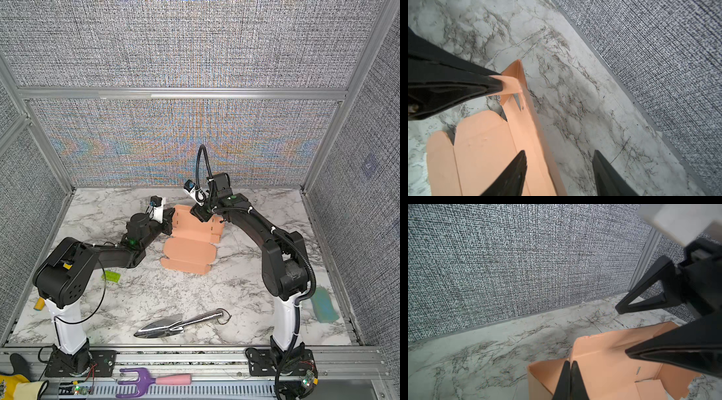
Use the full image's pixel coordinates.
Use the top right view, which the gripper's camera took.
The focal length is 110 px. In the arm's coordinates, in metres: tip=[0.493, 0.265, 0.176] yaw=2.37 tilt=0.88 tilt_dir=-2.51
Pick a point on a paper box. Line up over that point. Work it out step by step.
Paper box: at (484, 144)
Going straight down, the gripper lands at: (544, 148)
Error right in the picture: about -0.119 m
Error up in the picture: about 0.009 m
Picture right, in the arm's axes = (cos(yaw), sin(yaw)) = (cos(2.37), sin(2.37)) = (-0.717, 0.697)
Picture up, in the arm's axes = (-sin(yaw), cos(yaw)) = (-0.697, -0.717)
Move = error right * picture right + error up * picture up = -0.119 * (-0.717, 0.697) + 0.009 * (-0.697, -0.717) = (0.079, -0.089) m
New position = tip + move = (0.493, 0.265) + (0.079, -0.089) = (0.572, 0.176) m
Length of the move = sqrt(0.079^2 + (-0.089)^2) = 0.119 m
Lined up before moving (within 0.02 m)? 0.119 >= 0.02, so no
